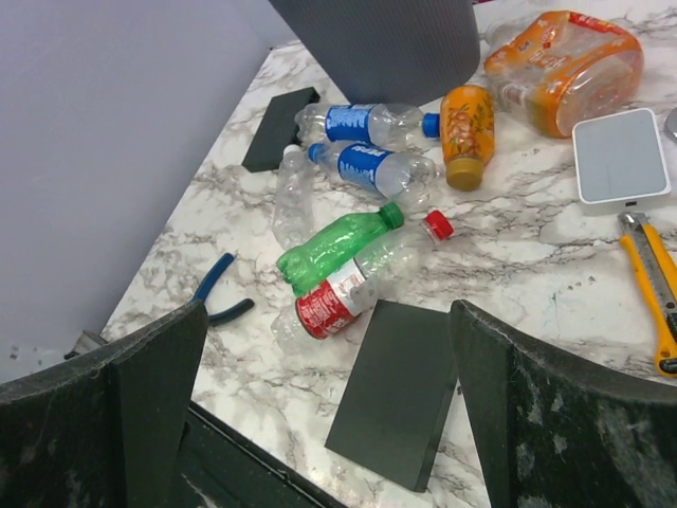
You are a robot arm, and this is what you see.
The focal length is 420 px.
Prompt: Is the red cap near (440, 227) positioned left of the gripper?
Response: No.

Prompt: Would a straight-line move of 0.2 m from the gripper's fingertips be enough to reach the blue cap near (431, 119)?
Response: No.

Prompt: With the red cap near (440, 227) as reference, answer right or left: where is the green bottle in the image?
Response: Left.

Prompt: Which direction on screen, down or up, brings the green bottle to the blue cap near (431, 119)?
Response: Up.

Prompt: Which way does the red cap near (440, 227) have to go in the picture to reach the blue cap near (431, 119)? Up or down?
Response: Up.

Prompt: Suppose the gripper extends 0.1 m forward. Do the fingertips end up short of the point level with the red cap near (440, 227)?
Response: Yes.

